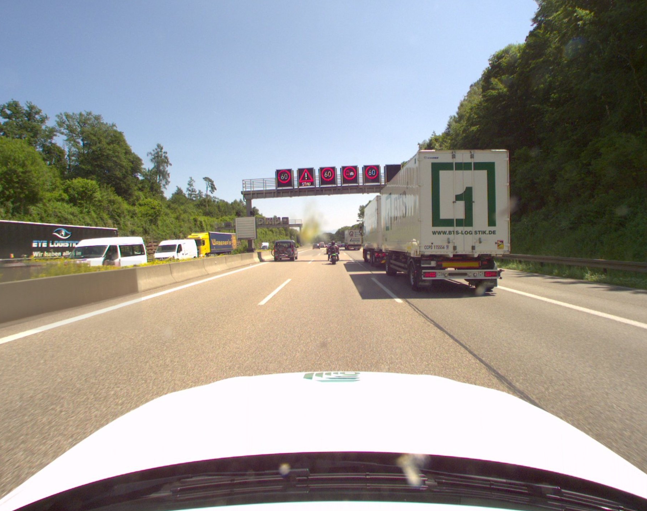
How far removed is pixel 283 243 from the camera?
31562mm

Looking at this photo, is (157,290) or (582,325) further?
(157,290)

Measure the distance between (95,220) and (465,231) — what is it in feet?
160

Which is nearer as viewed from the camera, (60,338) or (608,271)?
(60,338)

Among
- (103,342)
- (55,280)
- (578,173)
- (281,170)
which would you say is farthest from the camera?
(281,170)

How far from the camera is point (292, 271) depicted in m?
19.3

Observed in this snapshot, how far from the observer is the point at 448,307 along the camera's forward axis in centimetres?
815

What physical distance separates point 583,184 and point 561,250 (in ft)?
27.1

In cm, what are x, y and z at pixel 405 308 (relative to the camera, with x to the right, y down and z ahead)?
(188, 118, 805)

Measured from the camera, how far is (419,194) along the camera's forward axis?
9331 millimetres

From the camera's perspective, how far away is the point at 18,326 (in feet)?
22.7

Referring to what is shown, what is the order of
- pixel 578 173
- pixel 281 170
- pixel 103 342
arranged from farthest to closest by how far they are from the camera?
pixel 281 170, pixel 578 173, pixel 103 342

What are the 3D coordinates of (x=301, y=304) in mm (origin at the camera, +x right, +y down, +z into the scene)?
(-566, 1197, 8746)

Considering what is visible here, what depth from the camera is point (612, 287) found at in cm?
1096

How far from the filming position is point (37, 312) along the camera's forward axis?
7572mm

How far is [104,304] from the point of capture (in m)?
9.42

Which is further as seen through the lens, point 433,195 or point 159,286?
point 159,286

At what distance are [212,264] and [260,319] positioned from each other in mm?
12435

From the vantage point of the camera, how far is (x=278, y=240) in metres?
29.6

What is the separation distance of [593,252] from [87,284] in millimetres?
21234

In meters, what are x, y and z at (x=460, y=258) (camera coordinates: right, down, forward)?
(3.82, 0.08, 9.70)

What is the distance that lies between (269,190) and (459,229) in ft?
77.3

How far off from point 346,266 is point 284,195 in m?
11.0
